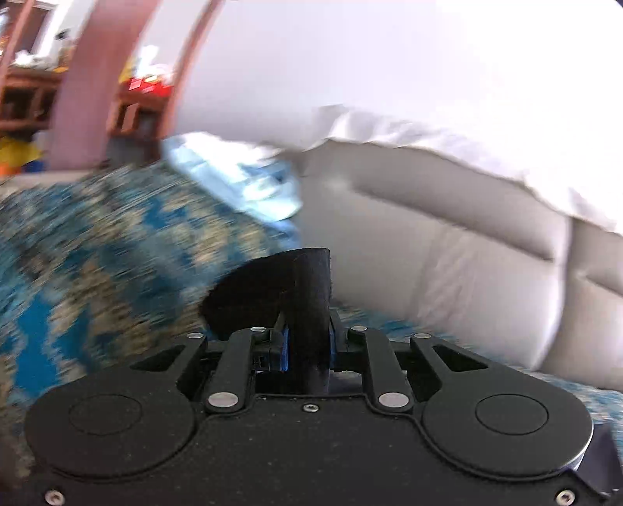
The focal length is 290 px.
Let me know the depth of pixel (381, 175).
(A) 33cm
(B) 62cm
B

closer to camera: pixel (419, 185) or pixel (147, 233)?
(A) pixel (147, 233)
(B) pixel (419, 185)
A

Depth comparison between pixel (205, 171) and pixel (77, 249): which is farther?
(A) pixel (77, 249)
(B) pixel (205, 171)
B

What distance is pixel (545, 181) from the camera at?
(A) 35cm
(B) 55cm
B

